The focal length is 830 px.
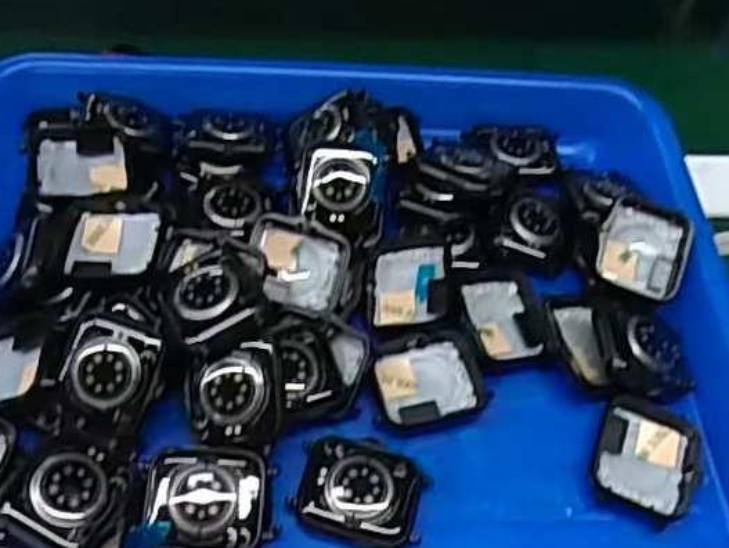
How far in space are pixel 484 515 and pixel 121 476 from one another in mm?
133

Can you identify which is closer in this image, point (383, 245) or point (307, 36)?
point (383, 245)

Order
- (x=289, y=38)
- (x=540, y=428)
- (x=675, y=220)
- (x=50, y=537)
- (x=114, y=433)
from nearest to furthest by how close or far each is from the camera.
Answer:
(x=50, y=537), (x=114, y=433), (x=540, y=428), (x=675, y=220), (x=289, y=38)

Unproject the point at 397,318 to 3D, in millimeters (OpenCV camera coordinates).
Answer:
(14, 18, 343)

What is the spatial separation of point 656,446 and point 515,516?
63 mm

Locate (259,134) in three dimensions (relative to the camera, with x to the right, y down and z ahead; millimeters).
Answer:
(-49, -65, 383)

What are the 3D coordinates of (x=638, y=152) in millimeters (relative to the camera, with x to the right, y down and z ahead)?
(131, -58, 403)

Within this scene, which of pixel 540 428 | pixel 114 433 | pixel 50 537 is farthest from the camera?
pixel 540 428

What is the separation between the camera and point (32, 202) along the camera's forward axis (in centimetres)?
33.2

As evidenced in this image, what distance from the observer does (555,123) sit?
0.422m

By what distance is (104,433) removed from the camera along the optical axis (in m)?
0.288

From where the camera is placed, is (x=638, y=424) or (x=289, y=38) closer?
(x=638, y=424)

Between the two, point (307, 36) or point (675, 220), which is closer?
point (675, 220)

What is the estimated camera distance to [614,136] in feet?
1.348

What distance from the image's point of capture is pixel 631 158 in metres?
0.404

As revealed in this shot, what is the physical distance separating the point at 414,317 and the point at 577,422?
0.248 ft

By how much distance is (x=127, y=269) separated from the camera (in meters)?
0.316

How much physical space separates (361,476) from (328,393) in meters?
0.033

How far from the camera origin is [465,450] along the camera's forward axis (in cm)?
32.1

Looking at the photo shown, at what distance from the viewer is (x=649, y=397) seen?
1.074ft

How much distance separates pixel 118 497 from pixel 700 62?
3.076 feet

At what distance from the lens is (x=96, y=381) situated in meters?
0.288
